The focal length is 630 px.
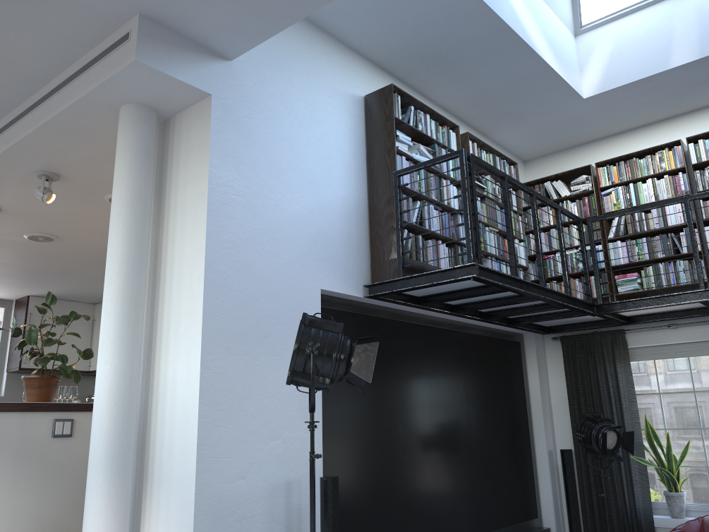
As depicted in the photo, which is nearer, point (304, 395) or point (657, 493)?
point (304, 395)

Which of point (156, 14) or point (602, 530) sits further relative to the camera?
point (602, 530)

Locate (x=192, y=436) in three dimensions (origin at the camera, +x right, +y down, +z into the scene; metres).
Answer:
(-0.87, 0.92, 3.41)

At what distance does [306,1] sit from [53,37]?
1583 mm

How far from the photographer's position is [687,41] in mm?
5518

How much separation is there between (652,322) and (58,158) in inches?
223

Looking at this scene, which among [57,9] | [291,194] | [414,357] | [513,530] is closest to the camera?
[57,9]

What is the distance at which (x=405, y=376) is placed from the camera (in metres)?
5.10

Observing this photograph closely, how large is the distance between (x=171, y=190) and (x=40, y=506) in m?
2.32

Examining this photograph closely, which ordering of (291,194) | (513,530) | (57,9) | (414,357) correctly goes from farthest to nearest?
1. (513,530)
2. (414,357)
3. (291,194)
4. (57,9)

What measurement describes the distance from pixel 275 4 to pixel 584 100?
3.76 meters

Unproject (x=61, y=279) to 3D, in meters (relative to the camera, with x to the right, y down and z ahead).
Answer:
(-3.99, 0.18, 8.52)

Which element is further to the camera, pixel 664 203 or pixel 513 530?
pixel 513 530

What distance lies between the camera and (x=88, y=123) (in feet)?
13.8

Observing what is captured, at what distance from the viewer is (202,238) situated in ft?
12.0

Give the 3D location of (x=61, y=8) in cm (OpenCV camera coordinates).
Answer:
(-167, -146, 350)

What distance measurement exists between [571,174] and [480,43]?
2.44m

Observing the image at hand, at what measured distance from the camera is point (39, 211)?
19.3ft

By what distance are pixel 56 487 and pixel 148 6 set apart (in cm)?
325

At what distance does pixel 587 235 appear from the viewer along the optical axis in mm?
6639

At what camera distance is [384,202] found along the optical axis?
190 inches

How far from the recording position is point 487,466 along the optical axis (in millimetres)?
5819

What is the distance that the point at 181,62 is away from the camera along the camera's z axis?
3.74 metres
